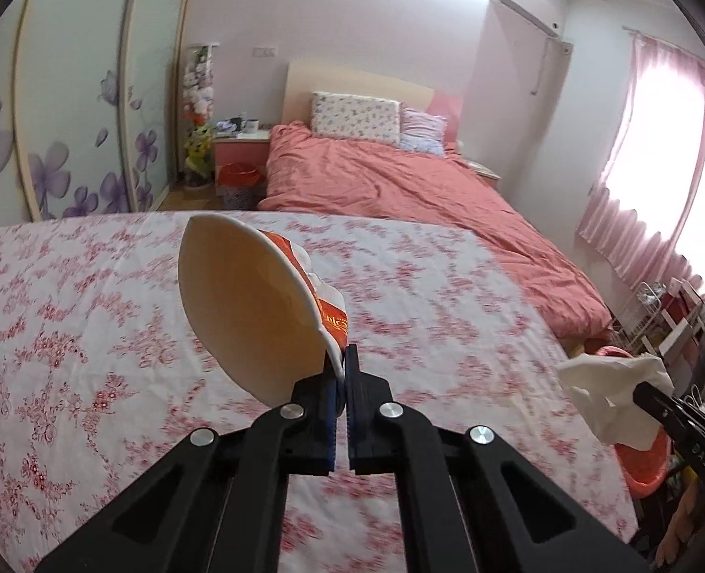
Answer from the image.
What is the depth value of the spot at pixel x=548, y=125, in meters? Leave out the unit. 2.2
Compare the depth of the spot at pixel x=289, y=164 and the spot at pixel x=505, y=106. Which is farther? spot at pixel x=505, y=106
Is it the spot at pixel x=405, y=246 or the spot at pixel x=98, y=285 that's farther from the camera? spot at pixel x=405, y=246
